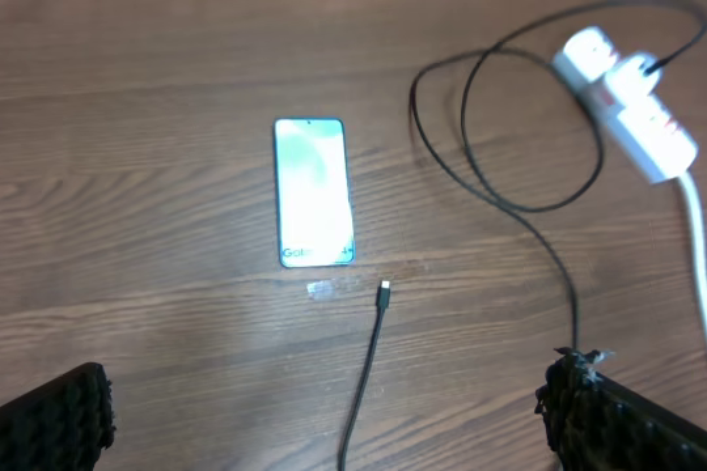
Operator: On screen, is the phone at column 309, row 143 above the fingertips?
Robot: Yes.
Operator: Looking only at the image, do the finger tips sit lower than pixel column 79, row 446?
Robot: No.
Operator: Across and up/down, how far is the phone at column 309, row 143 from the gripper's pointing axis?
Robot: Go 0.6cm left and 3.8cm down.
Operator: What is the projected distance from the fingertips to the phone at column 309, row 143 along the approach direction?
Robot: About 37.9cm.
